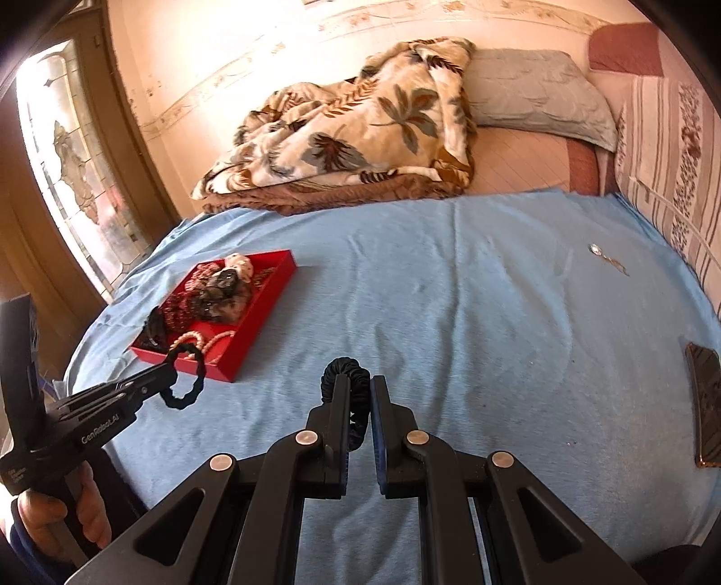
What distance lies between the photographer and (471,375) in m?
0.24

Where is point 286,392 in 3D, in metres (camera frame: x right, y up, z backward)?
(-0.072, -0.086, -0.274)

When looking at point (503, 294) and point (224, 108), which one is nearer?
point (503, 294)

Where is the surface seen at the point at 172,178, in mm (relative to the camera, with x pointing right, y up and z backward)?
(-943, 682, -1073)

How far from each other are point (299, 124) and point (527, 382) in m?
0.72

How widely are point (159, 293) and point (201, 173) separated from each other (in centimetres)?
87.1

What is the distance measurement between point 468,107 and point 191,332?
638 mm

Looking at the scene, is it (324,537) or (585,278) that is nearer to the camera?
(324,537)

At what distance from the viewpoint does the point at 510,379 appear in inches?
8.78

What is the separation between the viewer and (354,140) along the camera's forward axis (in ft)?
1.64

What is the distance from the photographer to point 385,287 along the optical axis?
14.46 inches

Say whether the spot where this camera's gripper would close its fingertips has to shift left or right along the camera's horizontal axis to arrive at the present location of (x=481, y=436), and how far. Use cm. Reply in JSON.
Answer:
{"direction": "right", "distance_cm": 10.1}

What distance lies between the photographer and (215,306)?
0.36 meters

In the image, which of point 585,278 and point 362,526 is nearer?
point 362,526

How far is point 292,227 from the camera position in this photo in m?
0.59

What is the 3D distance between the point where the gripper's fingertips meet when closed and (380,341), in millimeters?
174

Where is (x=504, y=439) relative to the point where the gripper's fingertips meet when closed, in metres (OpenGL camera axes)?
(0.119, -0.068, -0.054)

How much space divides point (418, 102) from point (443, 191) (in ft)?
0.67

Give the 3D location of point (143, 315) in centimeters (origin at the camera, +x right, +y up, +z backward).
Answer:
(-47.5, -1.1, -48.4)

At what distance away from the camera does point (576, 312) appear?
0.24 m

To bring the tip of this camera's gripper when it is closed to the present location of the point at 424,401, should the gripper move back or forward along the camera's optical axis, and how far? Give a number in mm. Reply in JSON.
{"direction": "forward", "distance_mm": 103}

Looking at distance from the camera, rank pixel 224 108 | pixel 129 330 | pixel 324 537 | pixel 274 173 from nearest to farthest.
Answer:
pixel 324 537 < pixel 129 330 < pixel 274 173 < pixel 224 108

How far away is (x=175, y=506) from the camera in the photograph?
4.5 cm

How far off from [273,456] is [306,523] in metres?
0.16

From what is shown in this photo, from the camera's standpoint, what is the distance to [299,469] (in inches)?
2.62

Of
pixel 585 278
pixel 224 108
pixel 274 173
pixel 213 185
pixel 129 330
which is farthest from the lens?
pixel 224 108

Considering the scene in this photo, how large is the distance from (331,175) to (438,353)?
48.4cm
